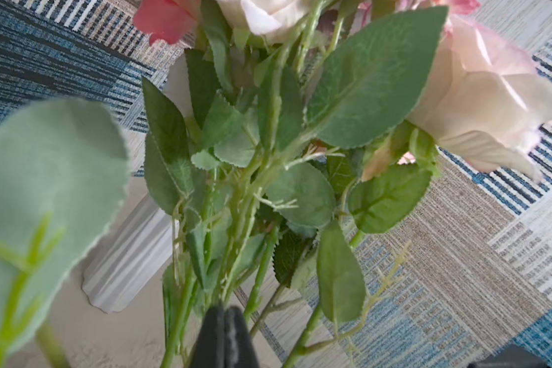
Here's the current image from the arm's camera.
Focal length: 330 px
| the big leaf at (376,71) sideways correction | Right 4.9 centimeters |
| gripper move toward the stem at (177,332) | Left 2.7 centimeters, down 7.5 centimeters, forward 4.9 centimeters |
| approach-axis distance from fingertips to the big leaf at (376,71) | 4.6 centimeters |
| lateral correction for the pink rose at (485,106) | Right |
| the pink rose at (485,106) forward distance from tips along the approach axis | 6.9 centimeters |
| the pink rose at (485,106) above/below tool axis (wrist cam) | Up 3.5 centimeters |
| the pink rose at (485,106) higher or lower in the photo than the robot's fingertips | Higher |
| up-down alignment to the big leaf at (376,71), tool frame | Up 5.6 centimeters |
